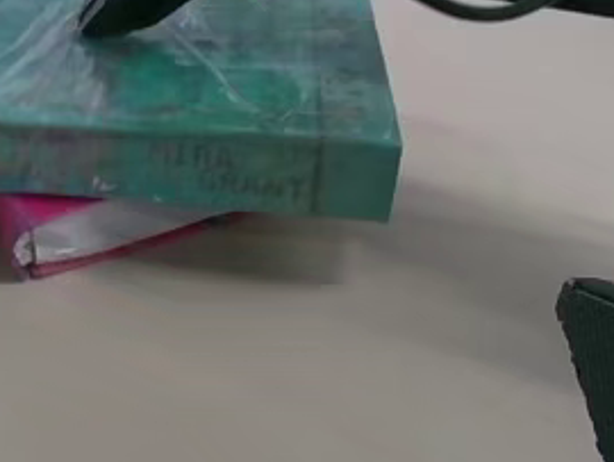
Estimate depth: the thinner pink book at (x=110, y=228).
(A) 317 mm
(B) 1206 mm
(C) 163 mm
(D) 619 mm
A
Give me the direct distance from the thinner pink book at (x=110, y=228) to the surface at (x=7, y=201).
(A) 38 mm
(B) 18 mm
A
Determine whether the surface at (x=137, y=333) is positioned at a distance of less than 590 mm from the camera.
(A) No
(B) Yes
B
Estimate depth: the surface at (x=278, y=119).
(A) 309 mm
(B) 194 mm
(C) 490 mm
(D) 122 mm
A
For the surface at (x=337, y=442) and the surface at (x=440, y=301), whose distance to the camera is larger?
(A) the surface at (x=337, y=442)
(B) the surface at (x=440, y=301)
B
Work out how far the surface at (x=7, y=201) is from the camera's viewpoint.
(A) 557 mm
(B) 307 mm
B
How far is it from the surface at (x=440, y=301) over to the surface at (x=162, y=205)?
(A) 210 mm
(B) 105 mm
(C) 420 mm
(D) 840 mm
B
What's the camera's distance to the surface at (x=369, y=333)?
(A) 577 mm
(B) 299 mm
B
